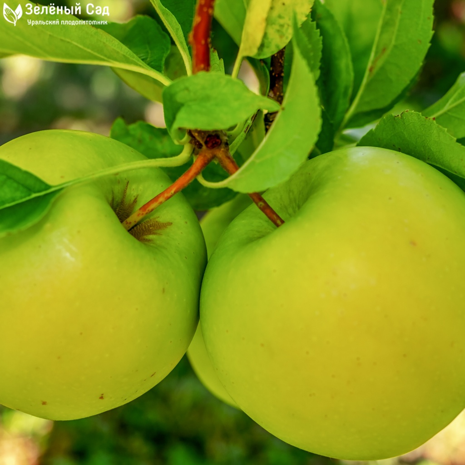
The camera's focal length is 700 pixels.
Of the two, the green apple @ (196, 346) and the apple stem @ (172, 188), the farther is the green apple.
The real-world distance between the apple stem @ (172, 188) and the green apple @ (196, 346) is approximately 74 millimeters.
